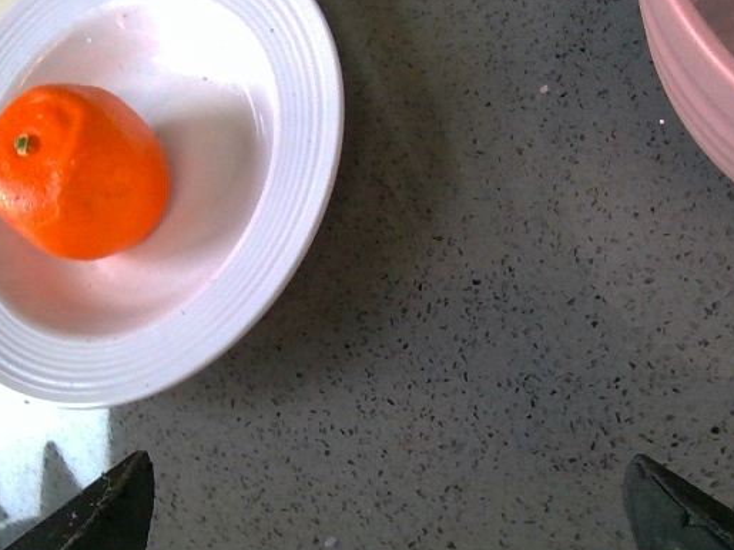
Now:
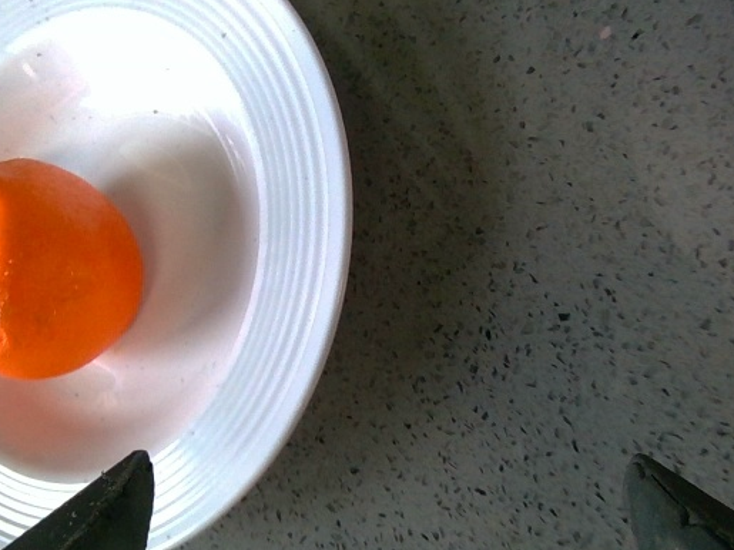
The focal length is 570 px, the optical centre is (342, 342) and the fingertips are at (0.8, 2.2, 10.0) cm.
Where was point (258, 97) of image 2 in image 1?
[287, 78]
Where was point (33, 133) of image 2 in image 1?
[104, 74]
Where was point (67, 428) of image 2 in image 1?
[79, 305]
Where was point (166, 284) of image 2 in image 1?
[184, 209]
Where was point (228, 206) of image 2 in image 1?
[246, 160]
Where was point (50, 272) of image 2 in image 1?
[104, 171]
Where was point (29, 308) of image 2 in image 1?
[82, 193]
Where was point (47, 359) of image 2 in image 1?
[83, 238]
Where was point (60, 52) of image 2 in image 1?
[144, 16]
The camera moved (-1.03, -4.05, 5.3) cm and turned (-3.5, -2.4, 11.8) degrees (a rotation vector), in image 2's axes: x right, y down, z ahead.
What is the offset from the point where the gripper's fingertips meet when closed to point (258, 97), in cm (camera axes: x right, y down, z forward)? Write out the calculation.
Match in image 1: (287, 78)
Lens distortion: small
With the camera's turn undone = (287, 78) rotated by (3.5, 2.4, -11.8) degrees = (252, 51)
Disparity in y = 51 - 97 = -46 px
Pixels from centre = 51 - 342 = -291 px
Depth = (focal length * move down - pixels from centre * move ahead) / disparity = (570 * (-4.05) - (-291) * 5.3) / (-46) = (-2308.5 - (-1542.3)) / (-46) = -766.2 / (-46) = 16.7 cm
Right of the camera = (x - centre x) * depth / focal length = (258 - 342) * 16.7 / 570 = -2.5 cm
Down from the camera = (y - centre y) * depth / focal length = (97 - 342) * 16.7 / 570 = -7.2 cm
Offset = (right, down, depth) - fingertips = (-2.5, -7.2, 16.7) - (0.8, 2.2, 10.0) = (-3.3, -9.4, 6.7) cm
Between the fingers? no
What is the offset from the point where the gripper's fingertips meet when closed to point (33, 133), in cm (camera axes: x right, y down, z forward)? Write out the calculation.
Match in image 1: (104, 74)
Lens distortion: small
With the camera's turn undone = (104, 74) rotated by (3.5, 2.4, -11.8) degrees = (72, 89)
Disparity in y = 89 - 133 = -44 px
Pixels from centre = 89 - 342 = -253 px
Depth = (focal length * move down - pixels from centre * move ahead) / disparity = (570 * (-4.05) - (-253) * 5.3) / (-44) = (-2308.5 - (-1340.9)) / (-44) = -967.6 / (-44) = 22.0 cm
Right of the camera: about -12.1 cm
Down from the camera: about -8.2 cm
Offset = (right, down, depth) - fingertips = (-12.1, -8.2, 22.0) - (0.8, 2.2, 10.0) = (-12.9, -10.4, 12.0) cm
Between the fingers? no
